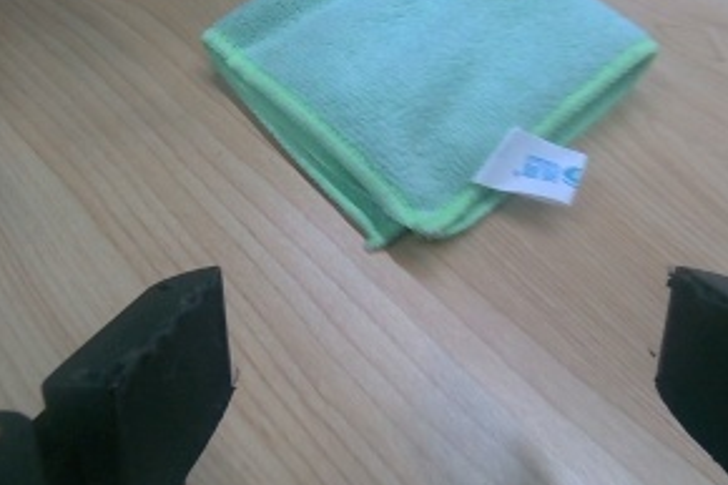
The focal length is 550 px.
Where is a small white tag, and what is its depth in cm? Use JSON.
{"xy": [530, 169], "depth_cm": 18.1}
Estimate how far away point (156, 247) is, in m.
0.182
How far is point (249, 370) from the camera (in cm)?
15.9
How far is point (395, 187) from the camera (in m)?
0.177
